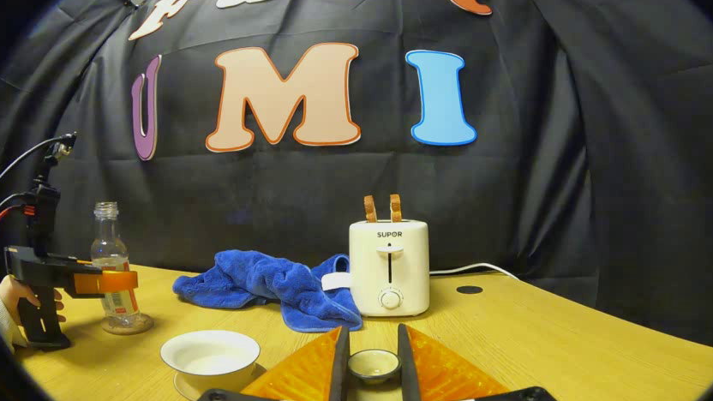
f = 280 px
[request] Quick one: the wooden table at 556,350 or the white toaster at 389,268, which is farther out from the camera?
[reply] The white toaster.
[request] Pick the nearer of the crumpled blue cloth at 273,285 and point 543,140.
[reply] The crumpled blue cloth at 273,285.
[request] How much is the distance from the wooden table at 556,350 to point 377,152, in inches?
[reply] 23.0 in.
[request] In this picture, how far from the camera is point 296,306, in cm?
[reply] 42.3 cm.
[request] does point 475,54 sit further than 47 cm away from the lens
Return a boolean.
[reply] True
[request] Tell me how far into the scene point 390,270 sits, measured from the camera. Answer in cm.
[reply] 40.8 cm.
